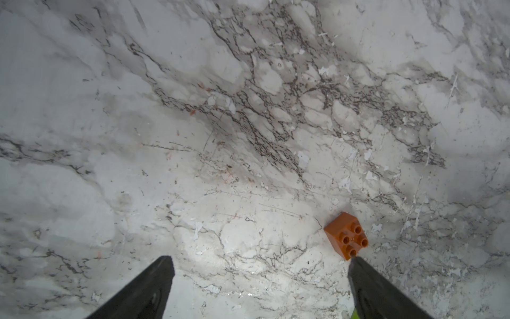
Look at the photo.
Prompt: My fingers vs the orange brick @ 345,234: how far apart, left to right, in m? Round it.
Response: Close to 0.09 metres to the right.

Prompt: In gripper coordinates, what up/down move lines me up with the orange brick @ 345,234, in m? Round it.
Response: It's 0.06 metres down.

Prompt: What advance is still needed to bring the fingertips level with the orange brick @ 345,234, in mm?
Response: Approximately 69 millimetres.

